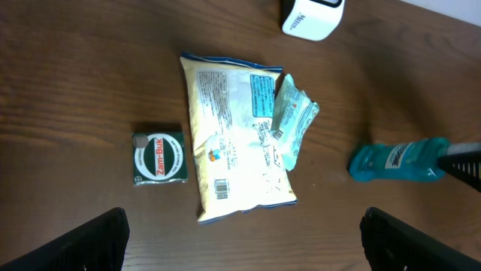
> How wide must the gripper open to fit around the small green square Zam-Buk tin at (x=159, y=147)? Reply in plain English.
Probably around 5.9 cm.
